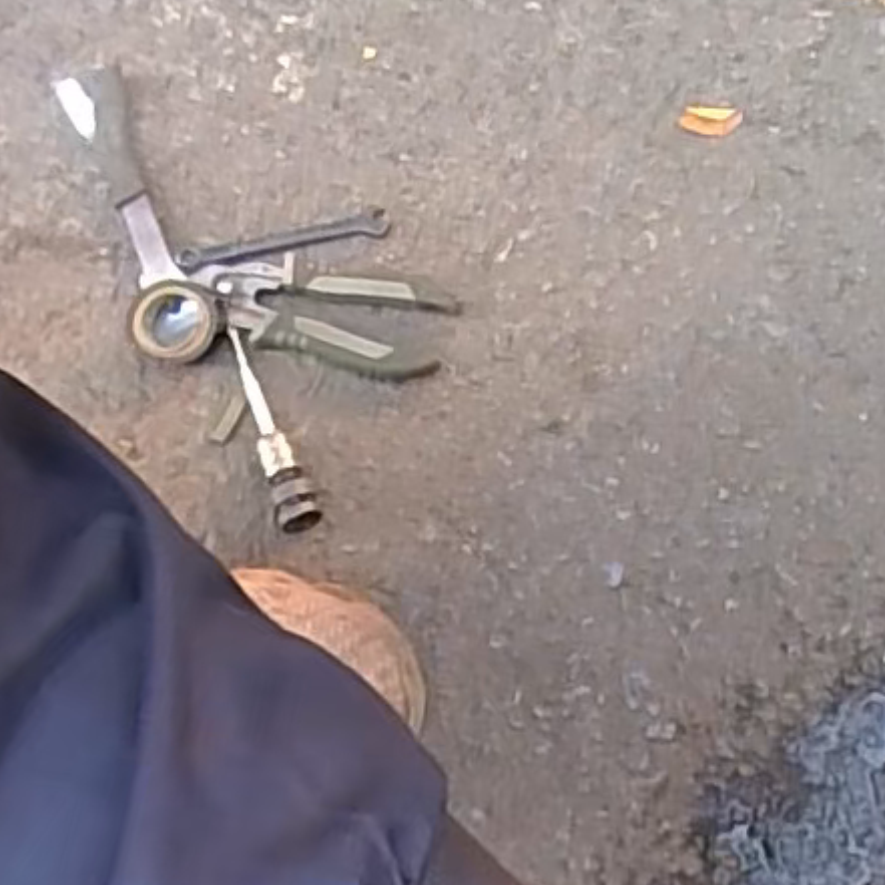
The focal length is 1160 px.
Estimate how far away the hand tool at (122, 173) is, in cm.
67.1
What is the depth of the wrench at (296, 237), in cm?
65.7
